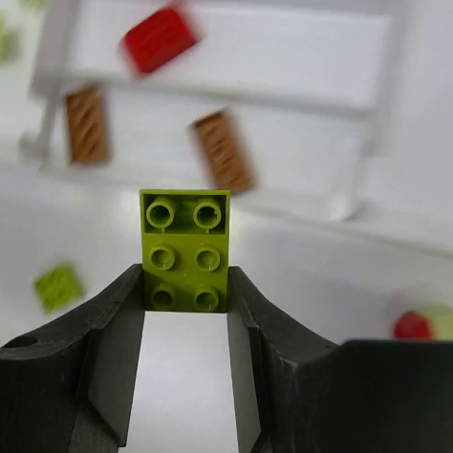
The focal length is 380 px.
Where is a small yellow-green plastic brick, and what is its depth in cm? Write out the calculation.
Position in the image: (59, 287)
Opposite edges: (39, 297), (78, 278)
Size in pixels = sqrt((78 - 39)**2 + (297 - 278)**2) = 43 px
Physical size ~ 3.5 cm
Distance from the camera = focal length * physical size / size in pixels = 380 * 3.5 / 43 = 30.9 cm
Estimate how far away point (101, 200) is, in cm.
32.5
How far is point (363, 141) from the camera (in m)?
0.280
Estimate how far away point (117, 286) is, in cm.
11.8
